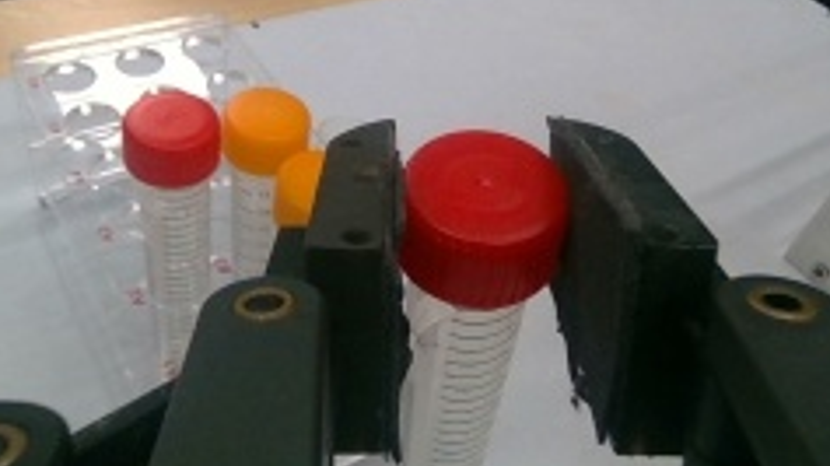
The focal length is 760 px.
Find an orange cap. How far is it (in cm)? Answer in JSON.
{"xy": [267, 120], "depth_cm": 17.6}
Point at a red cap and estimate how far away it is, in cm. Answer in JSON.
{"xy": [485, 187], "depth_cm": 10.3}
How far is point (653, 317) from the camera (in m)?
0.079
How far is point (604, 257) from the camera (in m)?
0.086
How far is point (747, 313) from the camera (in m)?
0.070
